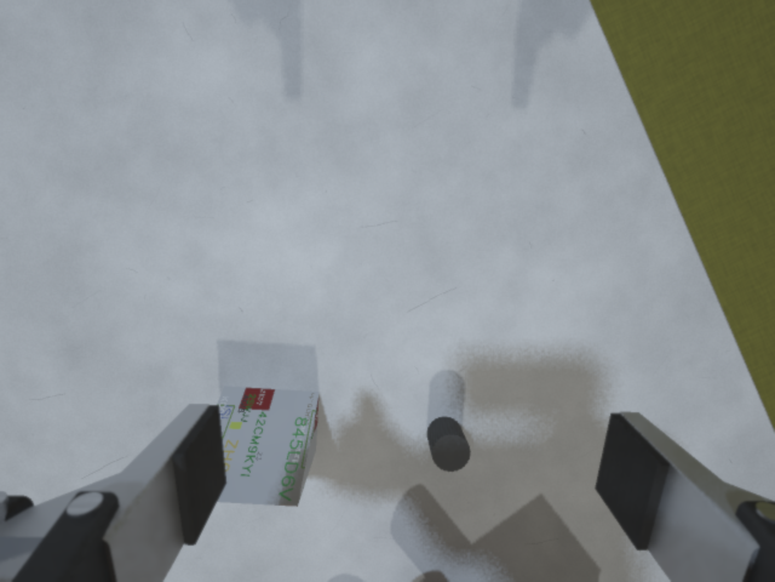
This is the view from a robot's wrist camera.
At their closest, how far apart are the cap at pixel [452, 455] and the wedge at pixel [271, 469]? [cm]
5.7 centimetres

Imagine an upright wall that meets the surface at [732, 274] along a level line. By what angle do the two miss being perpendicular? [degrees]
0°

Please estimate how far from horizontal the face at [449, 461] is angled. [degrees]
0°

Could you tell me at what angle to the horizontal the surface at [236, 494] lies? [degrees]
56°

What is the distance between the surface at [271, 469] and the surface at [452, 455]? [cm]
8.3 centimetres

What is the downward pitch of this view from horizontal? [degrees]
84°

